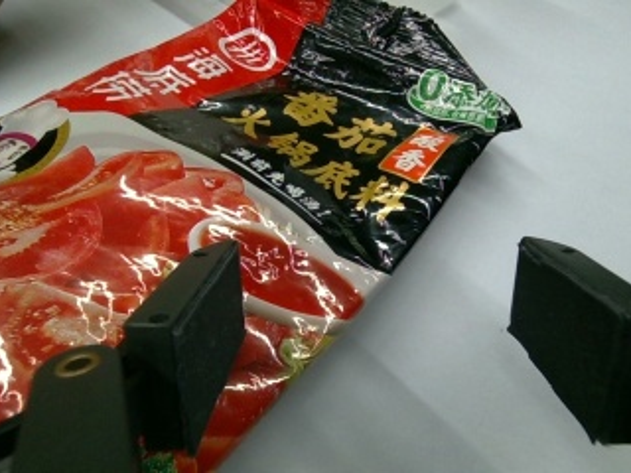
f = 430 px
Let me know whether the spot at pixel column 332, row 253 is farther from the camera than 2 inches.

Yes

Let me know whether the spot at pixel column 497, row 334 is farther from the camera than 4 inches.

Yes

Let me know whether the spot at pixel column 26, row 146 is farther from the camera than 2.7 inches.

Yes

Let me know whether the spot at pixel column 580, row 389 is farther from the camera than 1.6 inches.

Yes

